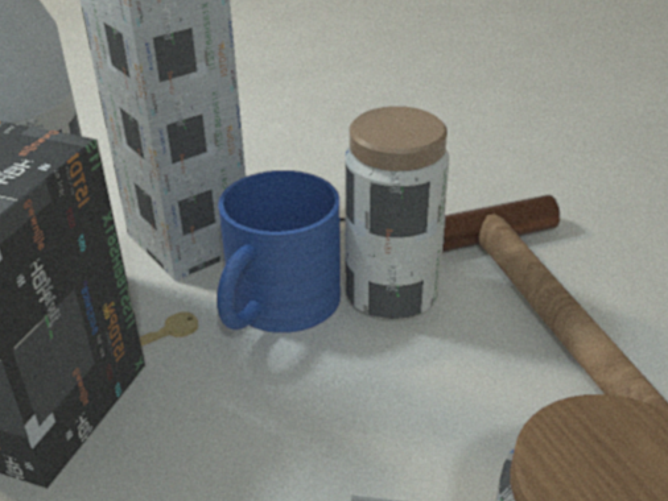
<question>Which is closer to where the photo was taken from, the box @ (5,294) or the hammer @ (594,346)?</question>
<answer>the box</answer>
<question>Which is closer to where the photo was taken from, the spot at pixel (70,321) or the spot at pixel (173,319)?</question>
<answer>the spot at pixel (70,321)</answer>
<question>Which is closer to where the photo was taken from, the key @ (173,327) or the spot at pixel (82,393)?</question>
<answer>the spot at pixel (82,393)</answer>
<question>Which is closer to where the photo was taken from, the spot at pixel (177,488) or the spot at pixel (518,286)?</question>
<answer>the spot at pixel (177,488)</answer>
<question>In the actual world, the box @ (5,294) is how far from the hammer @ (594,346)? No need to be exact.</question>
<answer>326 mm</answer>
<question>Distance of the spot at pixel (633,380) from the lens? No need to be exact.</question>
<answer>459 mm</answer>
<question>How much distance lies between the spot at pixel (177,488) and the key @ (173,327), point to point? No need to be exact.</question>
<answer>128 mm</answer>
